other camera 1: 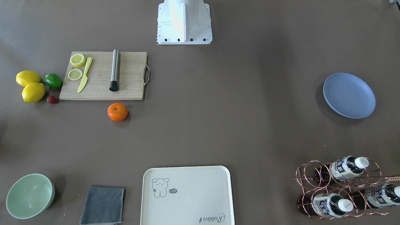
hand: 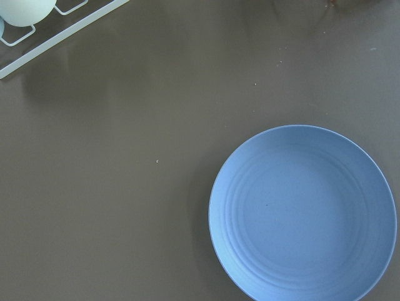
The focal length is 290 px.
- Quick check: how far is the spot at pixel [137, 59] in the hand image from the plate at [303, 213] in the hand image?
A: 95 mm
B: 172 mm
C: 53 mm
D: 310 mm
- D
